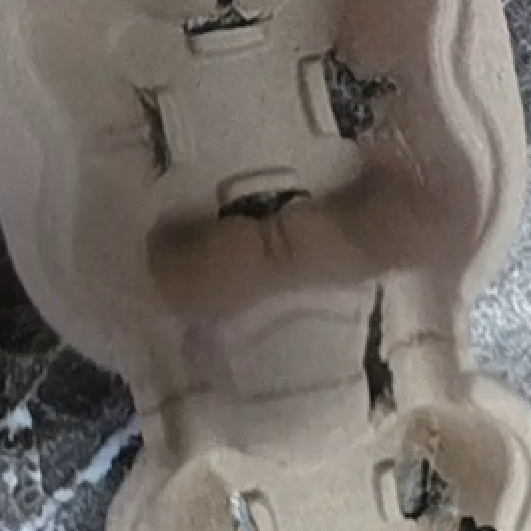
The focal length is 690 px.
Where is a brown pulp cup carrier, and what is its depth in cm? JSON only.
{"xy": [241, 81], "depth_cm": 16.8}
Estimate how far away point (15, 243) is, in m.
0.125
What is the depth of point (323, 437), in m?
0.134
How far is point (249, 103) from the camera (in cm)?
16.9
